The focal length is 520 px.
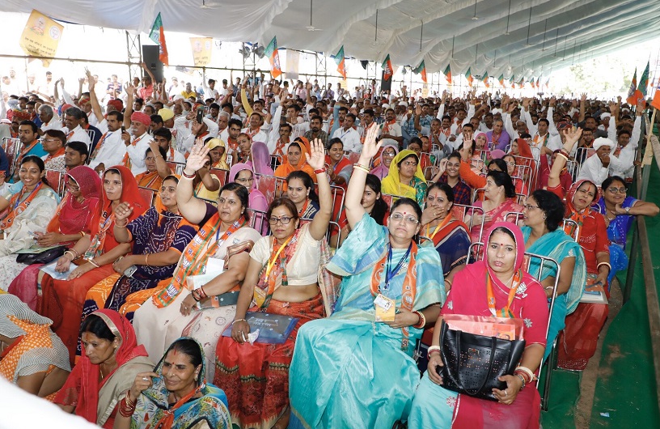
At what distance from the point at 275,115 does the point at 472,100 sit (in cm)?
500

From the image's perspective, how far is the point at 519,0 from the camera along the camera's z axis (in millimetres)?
16490

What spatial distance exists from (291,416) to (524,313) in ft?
4.19

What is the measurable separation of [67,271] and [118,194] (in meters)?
0.66

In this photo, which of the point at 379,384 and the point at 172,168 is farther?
the point at 172,168

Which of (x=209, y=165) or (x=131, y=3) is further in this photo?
(x=131, y=3)

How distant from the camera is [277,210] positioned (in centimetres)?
310

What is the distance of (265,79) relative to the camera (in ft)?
65.3

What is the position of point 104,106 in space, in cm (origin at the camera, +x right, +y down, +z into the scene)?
(-574, -275, 1323)

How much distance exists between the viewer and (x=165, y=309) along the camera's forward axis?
3266 mm

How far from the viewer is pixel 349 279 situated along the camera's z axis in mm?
2883

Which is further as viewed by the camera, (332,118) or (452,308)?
(332,118)

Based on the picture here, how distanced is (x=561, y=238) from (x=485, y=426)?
1.42 metres

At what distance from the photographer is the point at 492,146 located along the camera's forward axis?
791 cm

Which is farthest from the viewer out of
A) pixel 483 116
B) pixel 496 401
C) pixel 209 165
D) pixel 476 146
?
pixel 483 116

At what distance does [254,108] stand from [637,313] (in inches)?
291

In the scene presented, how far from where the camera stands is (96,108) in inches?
305

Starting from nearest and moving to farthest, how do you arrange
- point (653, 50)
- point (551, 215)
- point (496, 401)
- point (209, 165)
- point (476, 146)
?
point (496, 401) < point (551, 215) < point (209, 165) < point (476, 146) < point (653, 50)

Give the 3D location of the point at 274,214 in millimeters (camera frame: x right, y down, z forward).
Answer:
(-331, -2, 3097)

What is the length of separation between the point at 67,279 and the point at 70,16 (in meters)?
8.67

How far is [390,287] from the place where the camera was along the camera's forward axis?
9.09 ft

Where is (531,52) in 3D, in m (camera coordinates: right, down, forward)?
(12.27, -9.86, 31.32)

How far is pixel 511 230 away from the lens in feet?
8.45
